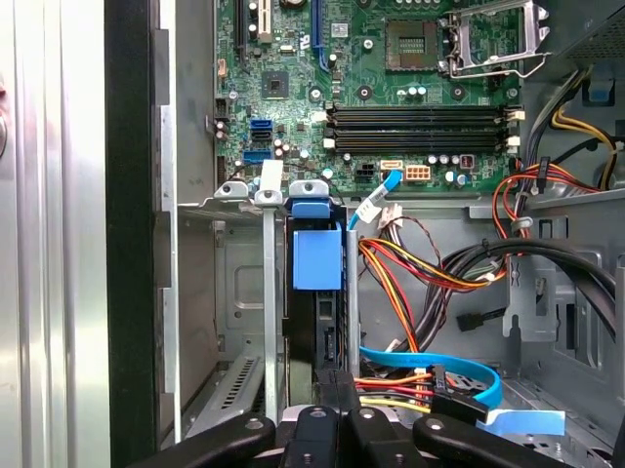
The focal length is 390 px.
Operator: If you stretched a string from pixel (x=283, y=214) straight to the disk at (x=316, y=331), how long would it be in cm? Digits only.
Robot: 5.5
Operator: Tell me the distance between the camera and pixel (x=497, y=354). Answer in cm. Digits only.
Robot: 32.5
Operator: Is pixel (x=283, y=214) more distant from the camera than 10 cm? Return a boolean.
Robot: True
Operator: Does the disk at (x=316, y=331) sit beyond the 42 cm mark from the camera? Return a boolean.
Robot: False
Operator: When you look at this photo, can you tell me which of the two, pixel (x=410, y=366) or pixel (x=162, y=400), is positioned farther away from the camera that took it?
Robot: pixel (x=410, y=366)
Operator: what's the real distance pixel (x=162, y=400) to pixel (x=166, y=100)
Answer in cm. Digits only.
Robot: 12.5
Operator: i need the depth for pixel (x=422, y=404)
Answer in cm. Digits only.
Robot: 16.2
Operator: What's the distance from my viewpoint to pixel (x=166, y=100) in cm? Digits only.
Robot: 16.0
